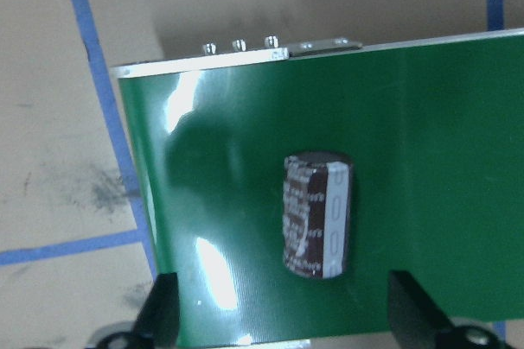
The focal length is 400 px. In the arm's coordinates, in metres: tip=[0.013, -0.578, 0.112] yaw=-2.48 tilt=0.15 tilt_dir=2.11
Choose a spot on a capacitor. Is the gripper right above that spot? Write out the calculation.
Capacitor: pixel (316, 215)
Going straight down, the gripper lands at: (275, 234)
Error right in the picture ≈ 0.019 m
Error up in the picture ≈ 0.017 m
Picture right, in the arm's axes = (cos(yaw), sin(yaw)) = (cos(-2.48), sin(-2.48)) = (-0.789, -0.614)
Picture up, in the arm's axes = (-sin(yaw), cos(yaw)) = (0.614, -0.789)
Move = error right · picture right + error up · picture up = 0.019 · (-0.789, -0.614) + 0.017 · (0.614, -0.789) = (-0.005, -0.025) m
Goal = tip + move = (0.013, -0.578) + (-0.005, -0.025) = (0.008, -0.603) m
Length of the move = √((-0.005)² + (-0.025)²) = 0.025 m
Lined up (within 0.02 m)? 0.025 ≥ 0.02, so no
